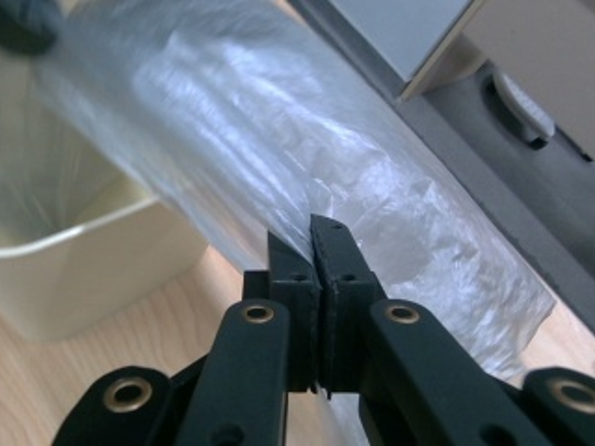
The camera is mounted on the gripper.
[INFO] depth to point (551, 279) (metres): 1.41
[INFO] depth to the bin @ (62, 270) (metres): 0.15
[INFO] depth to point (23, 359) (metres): 0.23
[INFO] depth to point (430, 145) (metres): 1.53
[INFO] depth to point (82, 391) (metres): 0.23
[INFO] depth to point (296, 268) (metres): 0.08
